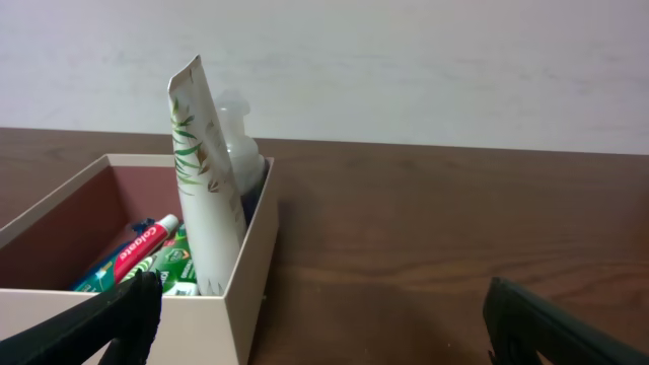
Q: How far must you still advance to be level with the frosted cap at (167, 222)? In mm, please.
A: That'd be 247 mm.
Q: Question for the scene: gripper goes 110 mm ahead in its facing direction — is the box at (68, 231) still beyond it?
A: yes
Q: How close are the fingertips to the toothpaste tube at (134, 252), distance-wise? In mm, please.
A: Estimated at 307 mm.
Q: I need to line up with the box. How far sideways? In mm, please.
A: My estimate is 243 mm left.
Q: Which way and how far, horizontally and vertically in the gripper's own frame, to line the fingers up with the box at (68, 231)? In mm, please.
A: To line the gripper up with the box at (68, 231) in its own frame, it should move 243 mm left and 102 mm down.
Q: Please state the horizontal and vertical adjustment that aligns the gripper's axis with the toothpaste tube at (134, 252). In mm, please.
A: It's 192 mm left and 134 mm down in the gripper's frame.
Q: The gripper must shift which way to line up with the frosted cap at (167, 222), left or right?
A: Left, that's it.
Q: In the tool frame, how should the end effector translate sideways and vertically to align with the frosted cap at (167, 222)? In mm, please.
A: To center the frosted cap at (167, 222) on the tool axis, the gripper moves 176 mm left and 127 mm down.
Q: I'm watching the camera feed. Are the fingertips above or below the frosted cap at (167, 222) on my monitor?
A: In the 2D image, the fingertips are below the frosted cap at (167, 222).
